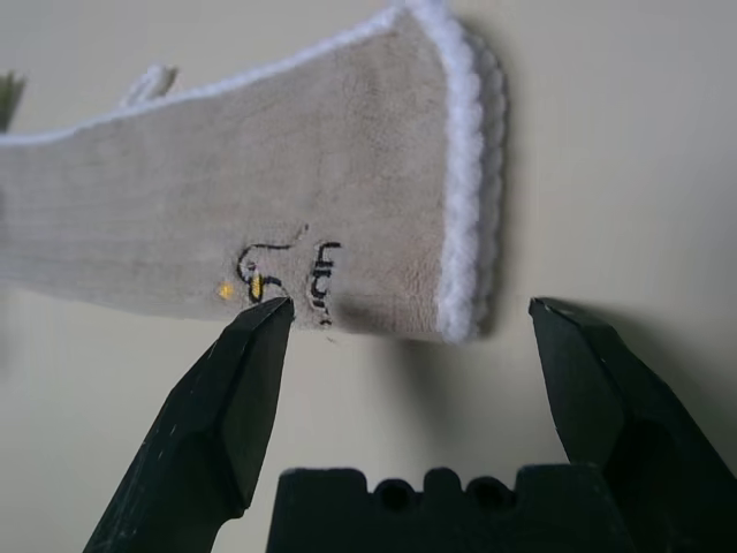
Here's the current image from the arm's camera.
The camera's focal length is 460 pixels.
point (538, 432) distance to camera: 11.7 centimeters.
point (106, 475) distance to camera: 20.4 centimeters.
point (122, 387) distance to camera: 21.4 centimeters.
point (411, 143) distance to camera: 14.9 centimeters.
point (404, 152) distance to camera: 15.0 centimeters.
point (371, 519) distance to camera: 6.0 centimeters.
